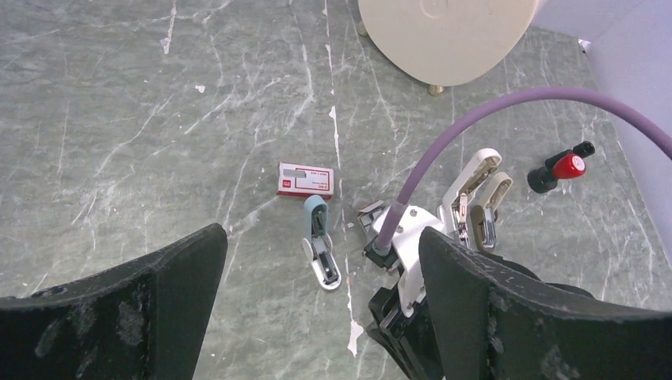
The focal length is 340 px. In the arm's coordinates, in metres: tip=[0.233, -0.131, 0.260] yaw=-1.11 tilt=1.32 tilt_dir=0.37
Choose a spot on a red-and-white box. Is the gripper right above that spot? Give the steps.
Red-and-white box: pixel (304, 181)
Where the gripper would land: (254, 296)
Offset right in the image ≈ 0.045 m
Offset up in the image ≈ 0.135 m
Image right, in the arm's axes = (cos(yaw), sin(yaw)) = (cos(-1.11), sin(-1.11)) = (0.445, -0.896)
Image up, in the arm's axes = (-sin(yaw), cos(yaw)) = (0.896, 0.445)
Move = offset right × image right + offset up × image up = 0.045 × (0.445, -0.896) + 0.135 × (0.896, 0.445) = (0.141, 0.020) m
Goal = tip + move = (0.233, -0.131) + (0.141, 0.020) = (0.374, -0.111) m
Distance to move = √(0.141² + 0.020²) = 0.142 m
Lined up (within 0.02 m)? 0.142 ≥ 0.02, so no
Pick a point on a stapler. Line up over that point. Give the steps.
Stapler: pixel (315, 241)
Where the gripper would land: (254, 296)
Offset right in the image ≈ 0.061 m
Offset up in the image ≈ 0.061 m
Image right, in the arm's axes = (cos(yaw), sin(yaw)) = (cos(-1.11), sin(-1.11)) = (0.445, -0.896)
Image up, in the arm's axes = (-sin(yaw), cos(yaw)) = (0.896, 0.445)
Move = offset right × image right + offset up × image up = 0.061 × (0.445, -0.896) + 0.061 × (0.896, 0.445) = (0.082, -0.028) m
Goal = tip + move = (0.233, -0.131) + (0.082, -0.028) = (0.315, -0.159) m
Distance to move = √(0.082² + (-0.028)²) = 0.087 m
Lined up already (within 0.02 m)? 0.087 ≥ 0.02, so no
